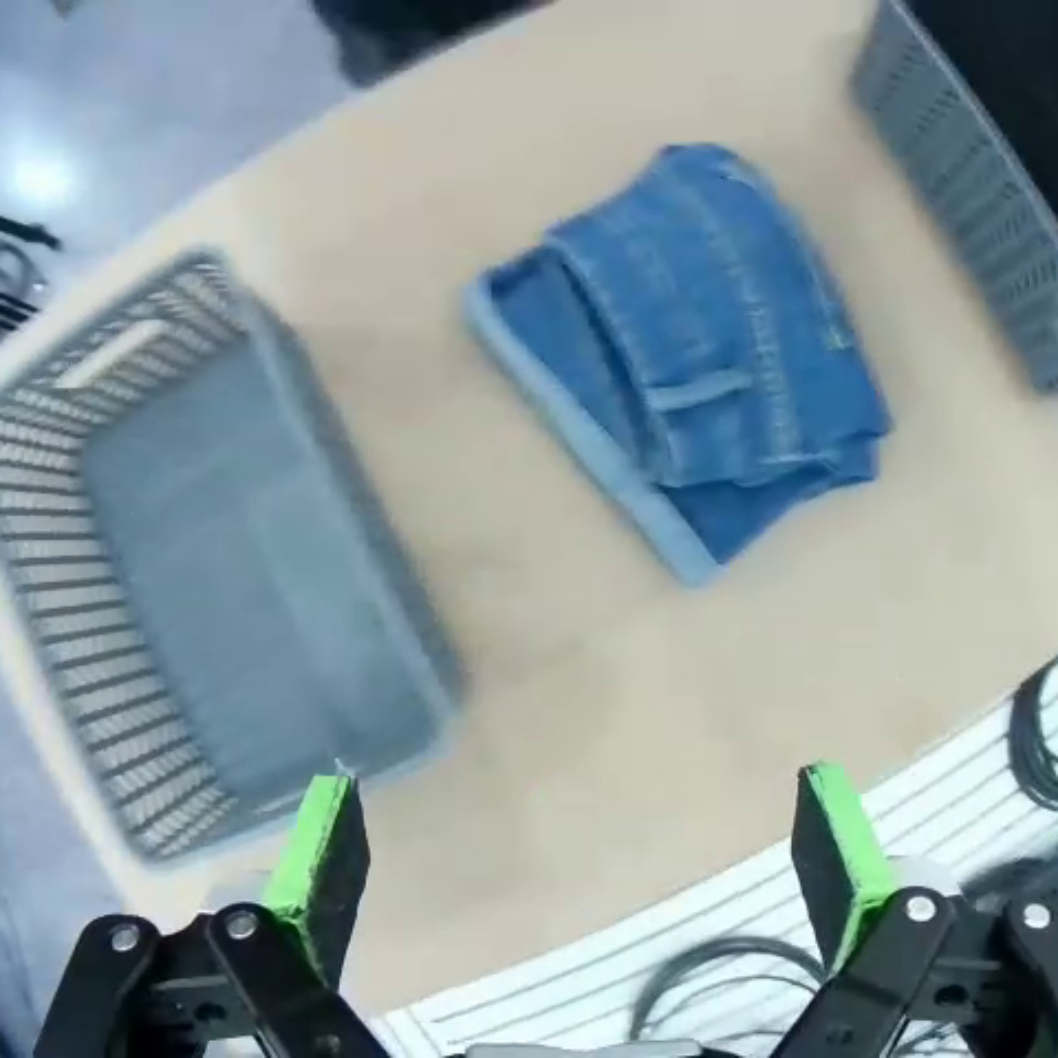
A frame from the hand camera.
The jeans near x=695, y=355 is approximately 0.187 metres in width.
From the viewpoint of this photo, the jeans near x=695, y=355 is 0.429 metres away.
